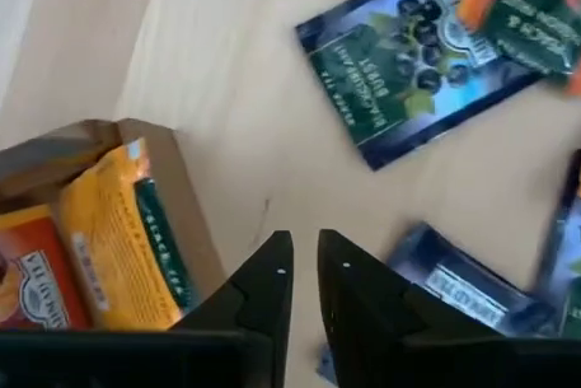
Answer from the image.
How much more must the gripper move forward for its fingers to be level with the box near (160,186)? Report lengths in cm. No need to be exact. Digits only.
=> 3
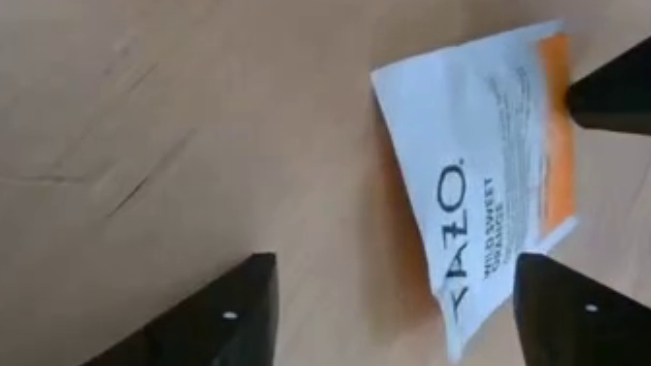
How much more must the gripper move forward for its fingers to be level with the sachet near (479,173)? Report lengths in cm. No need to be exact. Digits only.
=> 3
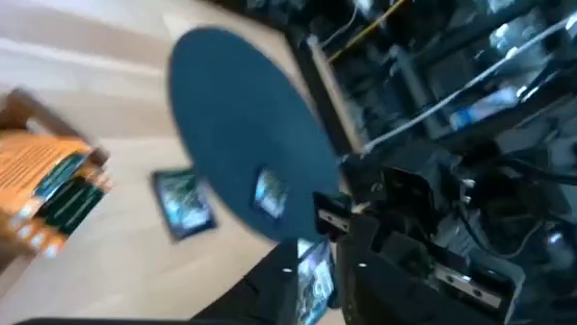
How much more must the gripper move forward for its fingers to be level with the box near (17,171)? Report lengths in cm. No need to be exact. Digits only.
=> 9
